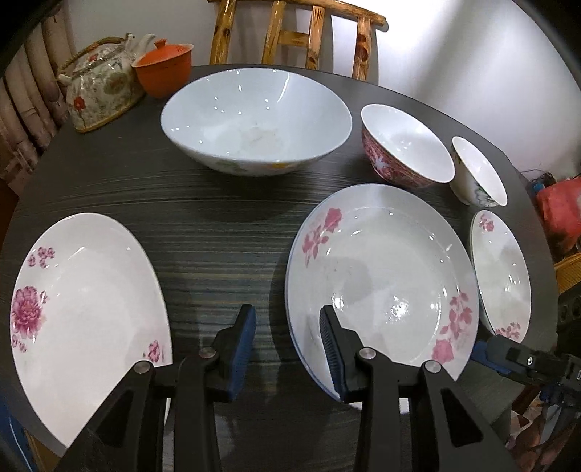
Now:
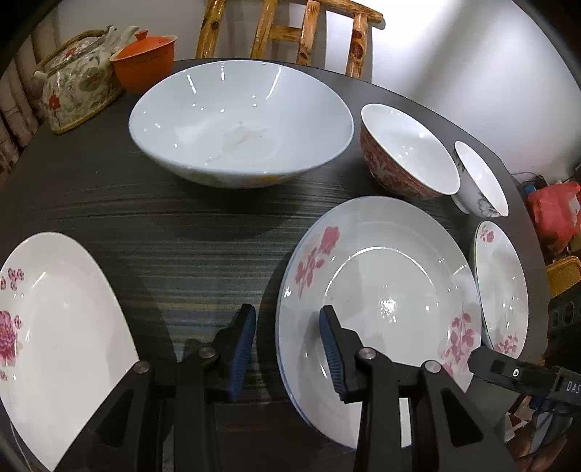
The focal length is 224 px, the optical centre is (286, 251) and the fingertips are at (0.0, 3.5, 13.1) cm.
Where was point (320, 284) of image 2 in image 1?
[324, 257]
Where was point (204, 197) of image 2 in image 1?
[226, 186]
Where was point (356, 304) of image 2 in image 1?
[358, 280]
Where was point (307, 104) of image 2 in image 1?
[313, 106]
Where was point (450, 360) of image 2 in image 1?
[449, 336]
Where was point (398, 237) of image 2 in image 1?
[395, 220]
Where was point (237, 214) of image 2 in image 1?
[255, 200]
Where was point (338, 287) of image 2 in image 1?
[341, 260]
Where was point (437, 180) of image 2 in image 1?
[432, 170]
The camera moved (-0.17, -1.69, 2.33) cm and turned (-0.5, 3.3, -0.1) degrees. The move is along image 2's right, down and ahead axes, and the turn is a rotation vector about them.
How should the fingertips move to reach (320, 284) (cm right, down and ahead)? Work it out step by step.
Match in image 1: (324, 257)
Lens distortion: small
With the camera's turn undone = (324, 257) rotated by (0.5, -3.3, 0.1) degrees = (311, 255)
Disparity in y = 255 - 284 = -29 px
Pixels from centre = 255 - 251 = 4 px
Depth = (focal length * move down - pixels from centre * move ahead) / disparity = (224 * (-1.69) - 4 * 2.33) / (-29) = (-378.56 - 9.32) / (-29) = -387.88 / (-29) = 13.4 cm
Right of the camera = (x - centre x) * depth / focal length = (320 - 286) * 13.4 / 224 = 2.0 cm
Down from the camera = (y - centre y) * depth / focal length = (284 - 251) * 13.4 / 224 = 2.0 cm
Offset = (right, down, depth) - fingertips = (2.0, 2.0, 13.4) - (0.0, 3.5, 13.1) = (2.0, -1.5, 0.3) cm
Between the fingers? maybe
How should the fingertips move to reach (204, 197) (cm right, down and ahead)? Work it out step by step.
Match in image 1: (226, 186)
Lens distortion: small
With the camera's turn undone = (226, 186) rotated by (0.5, -3.3, 0.1) degrees = (212, 183)
Disparity in y = 183 - 197 = -14 px
Pixels from centre = 183 - 251 = -68 px
Depth = (focal length * move down - pixels from centre * move ahead) / disparity = (224 * (-1.69) - (-68) * 2.33) / (-14) = (-378.56 - (-158.44)) / (-14) = -220.12 / (-14) = 15.7 cm
Right of the camera ~ -6.2 cm
Down from the camera ~ -4.1 cm
Offset = (right, down, depth) - fingertips = (-6.2, -4.1, 15.7) - (0.0, 3.5, 13.1) = (-6.2, -7.6, 2.6) cm
Between the fingers? no
